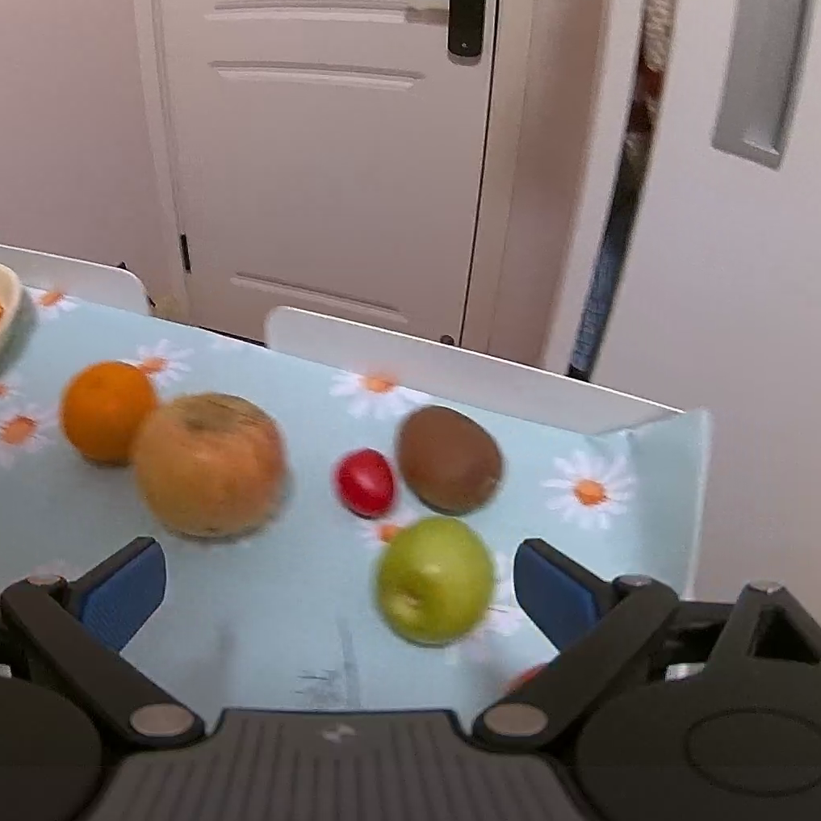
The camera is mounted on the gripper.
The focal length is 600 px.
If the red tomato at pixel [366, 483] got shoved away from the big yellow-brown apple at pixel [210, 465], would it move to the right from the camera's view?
Yes

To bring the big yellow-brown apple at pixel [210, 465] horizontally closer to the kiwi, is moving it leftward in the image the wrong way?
Yes

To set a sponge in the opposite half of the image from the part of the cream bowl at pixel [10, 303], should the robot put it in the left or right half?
Right

